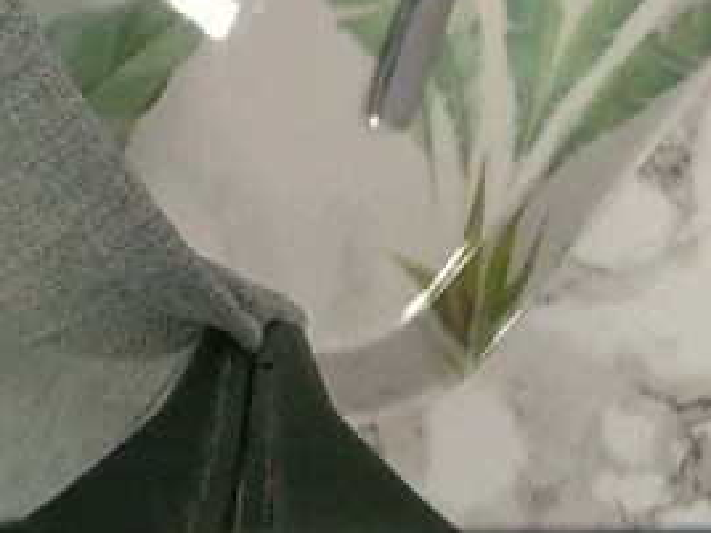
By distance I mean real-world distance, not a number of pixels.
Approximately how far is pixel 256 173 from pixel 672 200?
0.119 m

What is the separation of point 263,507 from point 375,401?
16.5 centimetres

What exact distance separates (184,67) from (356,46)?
0.038m

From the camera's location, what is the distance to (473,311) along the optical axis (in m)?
0.254

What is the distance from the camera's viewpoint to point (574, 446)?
0.300 meters

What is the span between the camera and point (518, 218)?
25.6 cm

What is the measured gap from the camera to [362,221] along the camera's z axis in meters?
0.242

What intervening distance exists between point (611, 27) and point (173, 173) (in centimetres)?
11.0

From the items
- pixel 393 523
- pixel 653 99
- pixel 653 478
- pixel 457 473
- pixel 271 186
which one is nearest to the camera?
pixel 393 523

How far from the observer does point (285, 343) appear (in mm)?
135

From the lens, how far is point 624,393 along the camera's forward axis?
11.80 inches

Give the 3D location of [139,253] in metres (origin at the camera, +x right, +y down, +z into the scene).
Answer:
(-0.034, -0.002, 0.162)

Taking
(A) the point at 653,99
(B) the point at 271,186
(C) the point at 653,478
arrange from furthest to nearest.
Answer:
1. (C) the point at 653,478
2. (A) the point at 653,99
3. (B) the point at 271,186

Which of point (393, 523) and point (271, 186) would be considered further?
point (271, 186)

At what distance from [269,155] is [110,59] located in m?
0.041

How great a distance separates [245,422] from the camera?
0.106 m

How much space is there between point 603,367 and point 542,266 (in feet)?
0.179

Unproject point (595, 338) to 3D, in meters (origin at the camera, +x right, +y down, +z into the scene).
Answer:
(0.065, 0.019, 0.289)

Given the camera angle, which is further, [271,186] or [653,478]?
[653,478]

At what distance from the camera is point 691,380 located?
0.308 meters

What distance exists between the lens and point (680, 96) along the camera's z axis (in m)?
0.247

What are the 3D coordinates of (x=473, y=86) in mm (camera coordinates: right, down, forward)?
(27, -42, 240)
